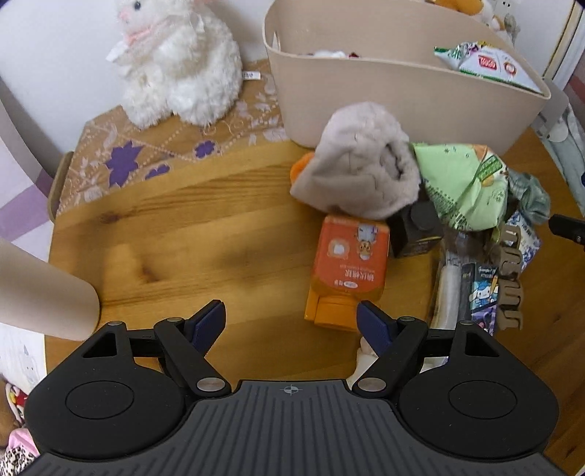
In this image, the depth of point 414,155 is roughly 7.3 inches.
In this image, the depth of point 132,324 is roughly 8.2 inches.
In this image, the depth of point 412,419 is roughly 1.8 inches.
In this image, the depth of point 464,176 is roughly 6.8 inches.
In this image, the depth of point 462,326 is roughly 3.3 inches.
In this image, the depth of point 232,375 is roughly 7.5 inches.
